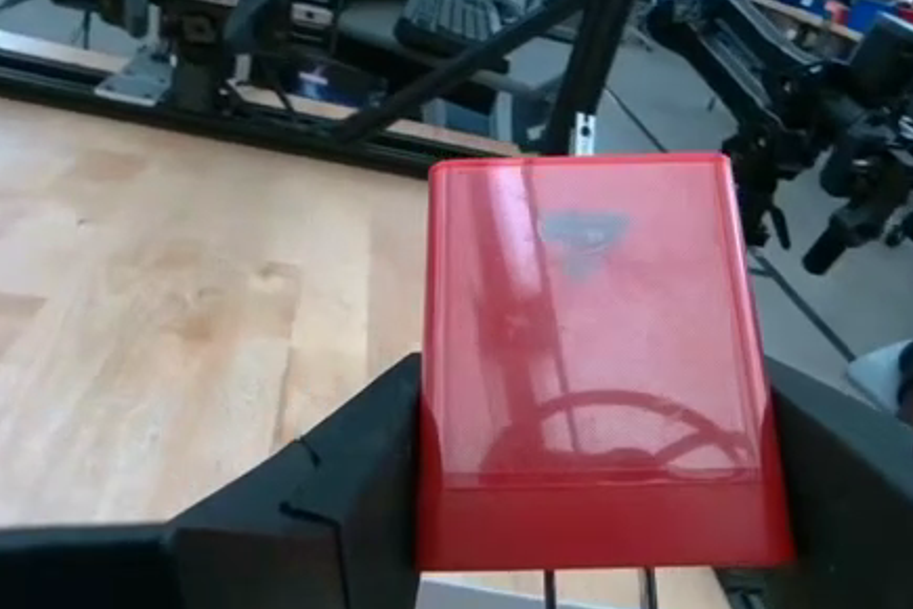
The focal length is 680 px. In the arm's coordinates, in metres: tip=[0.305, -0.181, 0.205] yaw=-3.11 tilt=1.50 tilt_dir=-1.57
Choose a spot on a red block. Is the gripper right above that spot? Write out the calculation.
Red block: pixel (595, 360)
Where the gripper would land: (580, 376)
Gap right in the picture ~ -0.005 m (measured parallel to the ground, though from here the point appears right of the landing spot)
Gap up in the picture ~ -0.018 m (measured parallel to the ground, though from here the point appears above the landing spot)
Picture right, in the arm's axes = (cos(yaw), sin(yaw)) = (cos(-3.11), sin(-3.11)) = (-1.000, -0.032)
Picture up, in the arm's axes = (-sin(yaw), cos(yaw)) = (0.032, -1.000)
Move = gap right * picture right + gap up * picture up = -0.005 * (-1.000, -0.032) + (-0.018) * (0.032, -1.000) = (0.004, 0.018) m
Goal = tip + move = (0.305, -0.181) + (0.004, 0.018) = (0.309, -0.163) m
Distance to move = sqrt(0.004**2 + 0.018**2) = 0.018 m
Lined up (within 0.02 m)? 0.018 < 0.02, so yes
